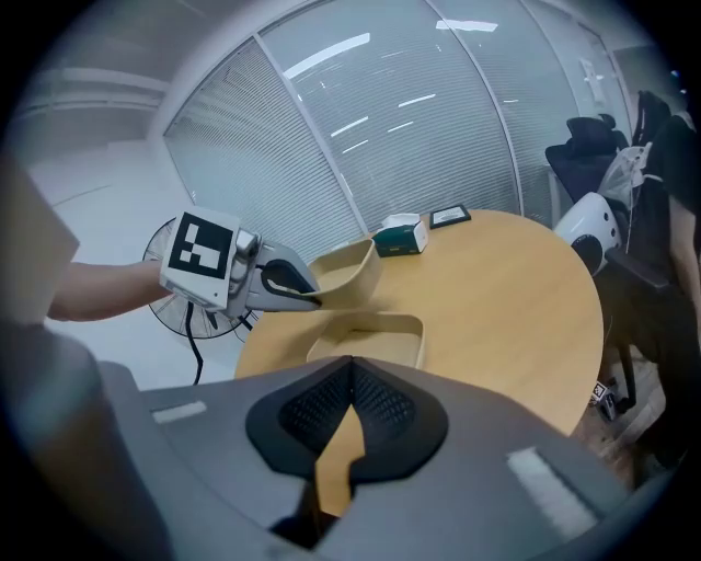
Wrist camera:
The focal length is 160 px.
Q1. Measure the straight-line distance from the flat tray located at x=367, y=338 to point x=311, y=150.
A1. The distance is about 100.8 cm.

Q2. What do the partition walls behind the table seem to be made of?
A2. Glass, with blinds

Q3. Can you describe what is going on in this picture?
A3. A gripper's view looks over a rounded table in an office-like room with glass partitions and blinds. On the left, an arm with a second gripper bearing a black and white marker holds a beige container above another one. A person and some dark office chairs are on the right.

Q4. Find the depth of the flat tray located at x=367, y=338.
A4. 26.8 cm from the camera.

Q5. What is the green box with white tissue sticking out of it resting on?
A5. It is resting on the table.

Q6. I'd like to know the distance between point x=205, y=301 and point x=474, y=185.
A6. Somewhere around 125.3 cm.

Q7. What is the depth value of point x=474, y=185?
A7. 80.7 cm, roughly.

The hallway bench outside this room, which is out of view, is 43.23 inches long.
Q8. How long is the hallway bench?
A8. 43.23 inches

